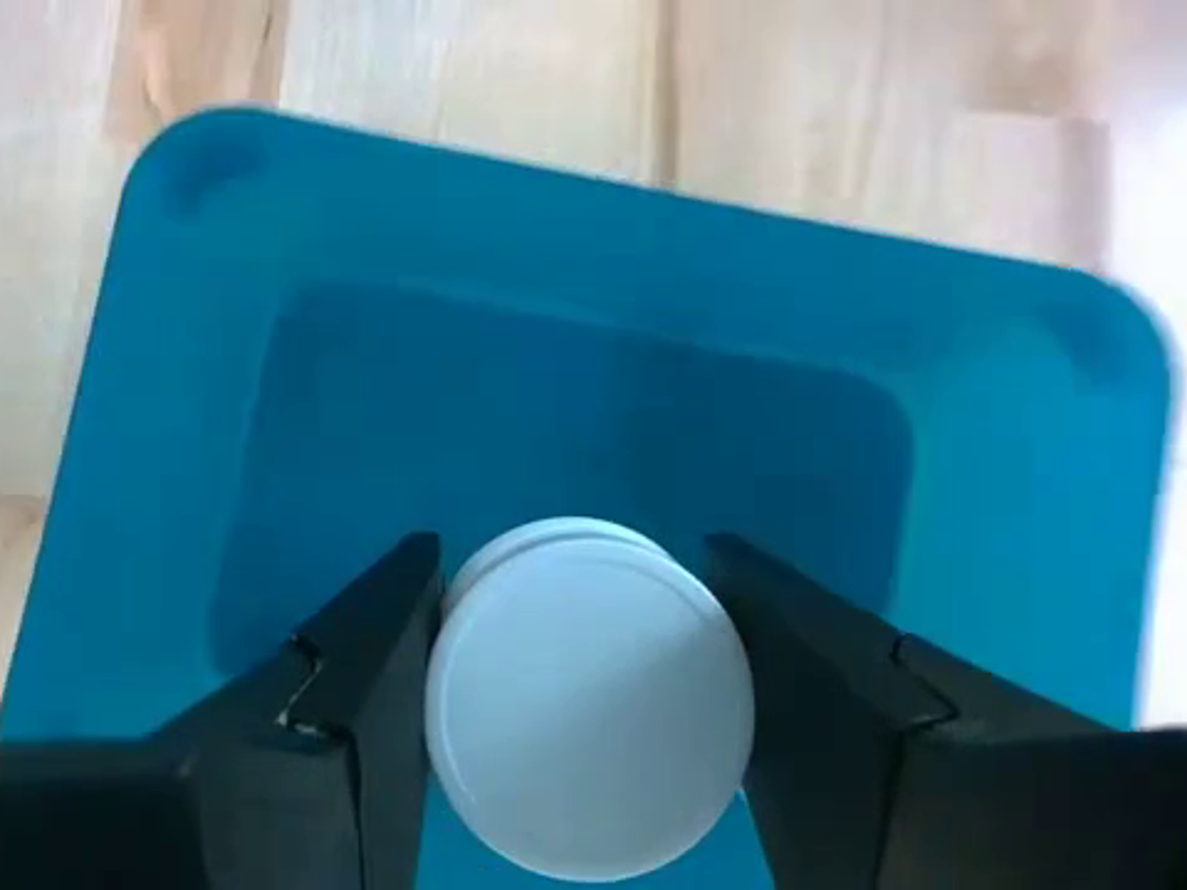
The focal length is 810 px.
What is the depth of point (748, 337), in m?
0.202
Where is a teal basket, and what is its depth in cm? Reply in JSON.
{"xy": [453, 344], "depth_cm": 20.2}
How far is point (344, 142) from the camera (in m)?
0.138
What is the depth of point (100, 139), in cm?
20.4
